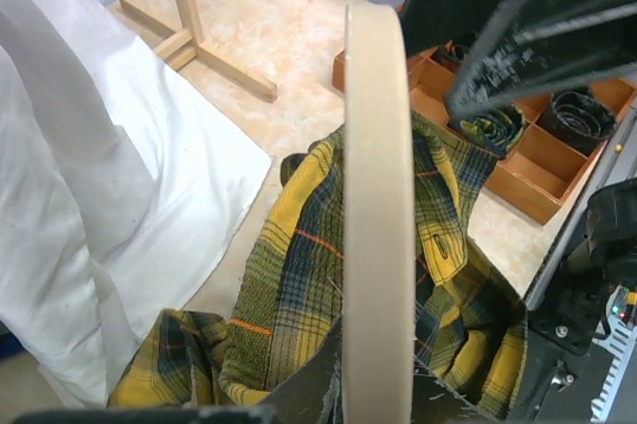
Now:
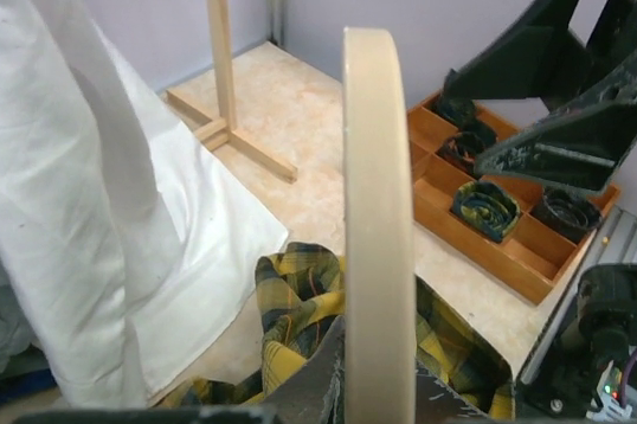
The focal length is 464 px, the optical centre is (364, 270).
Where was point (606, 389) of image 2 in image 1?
[614, 310]
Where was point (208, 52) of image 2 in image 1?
out of view
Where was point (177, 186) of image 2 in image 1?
[142, 115]
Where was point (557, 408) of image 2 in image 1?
[561, 334]
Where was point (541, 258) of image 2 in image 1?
[548, 173]
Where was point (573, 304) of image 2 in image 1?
[582, 223]
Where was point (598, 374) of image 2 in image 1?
[607, 297]
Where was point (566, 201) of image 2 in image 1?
[577, 107]
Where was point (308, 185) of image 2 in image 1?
[290, 103]
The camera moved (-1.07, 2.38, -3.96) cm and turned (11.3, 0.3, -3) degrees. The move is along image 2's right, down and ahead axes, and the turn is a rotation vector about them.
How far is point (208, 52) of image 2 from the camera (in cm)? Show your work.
Match in image 1: out of view, so can't triangulate
Depth by eye ≈ 85.3 cm
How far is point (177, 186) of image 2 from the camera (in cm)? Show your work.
Match in image 1: (142, 115)
Lens distortion: small
With the camera's turn undone = (142, 115) rotated by (-11.3, -0.3, 3) degrees = (155, 201)
Shift in x = 155 - 177 = -22 px
Pixels from centre = 155 - 364 = -209 px
Depth = (focal length × move right - pixels from centre × move ahead) / shift = (464 × (-1.07) - (-209) × (-3.96)) / (-22) = (-496.48 - 827.64) / (-22) = -1324.12 / (-22) = 60.2 cm
